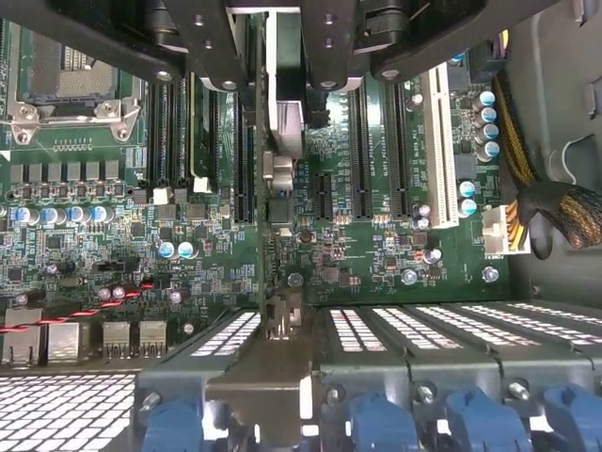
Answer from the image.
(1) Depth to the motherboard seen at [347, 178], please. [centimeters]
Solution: 19.7
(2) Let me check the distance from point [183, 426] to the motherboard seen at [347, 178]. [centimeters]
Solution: 14.7
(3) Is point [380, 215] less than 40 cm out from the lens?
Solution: Yes
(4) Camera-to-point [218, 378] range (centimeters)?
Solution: 8.2
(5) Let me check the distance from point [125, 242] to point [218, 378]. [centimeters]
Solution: 13.9
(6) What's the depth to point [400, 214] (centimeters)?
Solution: 18.9
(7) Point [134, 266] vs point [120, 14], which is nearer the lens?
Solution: point [120, 14]
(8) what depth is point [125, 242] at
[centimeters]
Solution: 19.6
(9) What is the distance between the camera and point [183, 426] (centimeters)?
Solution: 7.2
